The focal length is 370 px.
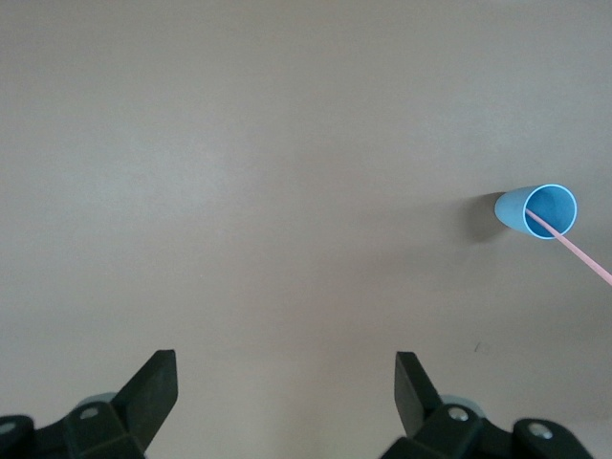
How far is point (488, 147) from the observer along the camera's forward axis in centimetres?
60.9

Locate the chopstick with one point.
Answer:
(574, 251)

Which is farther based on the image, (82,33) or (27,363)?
(27,363)

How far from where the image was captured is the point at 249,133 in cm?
59.8

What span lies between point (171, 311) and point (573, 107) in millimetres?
753

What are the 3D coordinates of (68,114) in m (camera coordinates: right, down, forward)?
(-0.386, -0.192, 0.589)

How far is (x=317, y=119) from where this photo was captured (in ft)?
1.960

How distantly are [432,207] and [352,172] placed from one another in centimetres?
14.8

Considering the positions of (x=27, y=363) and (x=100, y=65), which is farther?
(x=27, y=363)

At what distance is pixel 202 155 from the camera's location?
1.974 feet

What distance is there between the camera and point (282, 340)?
25.54 inches

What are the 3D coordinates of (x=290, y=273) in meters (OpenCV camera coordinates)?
(-0.032, 0.069, 0.632)

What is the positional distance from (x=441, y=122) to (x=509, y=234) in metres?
0.224

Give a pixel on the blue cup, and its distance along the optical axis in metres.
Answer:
(537, 211), 0.591 metres

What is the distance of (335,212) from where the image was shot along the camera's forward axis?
2.030ft

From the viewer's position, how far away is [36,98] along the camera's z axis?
0.585 meters

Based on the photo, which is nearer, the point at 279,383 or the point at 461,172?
the point at 461,172

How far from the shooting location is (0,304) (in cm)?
62.9

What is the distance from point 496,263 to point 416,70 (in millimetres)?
351
